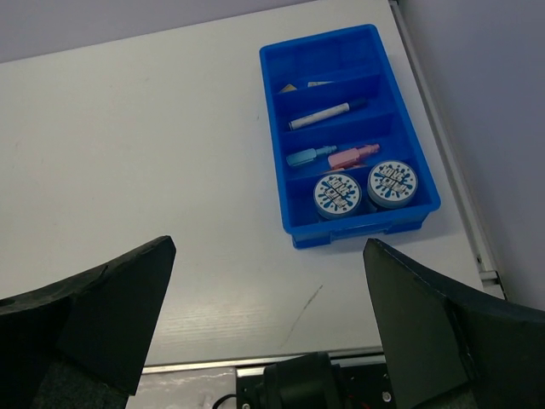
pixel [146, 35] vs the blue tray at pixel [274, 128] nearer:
The blue tray at pixel [274, 128]
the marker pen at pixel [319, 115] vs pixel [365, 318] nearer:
Pixel [365, 318]
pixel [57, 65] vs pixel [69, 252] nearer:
Pixel [69, 252]
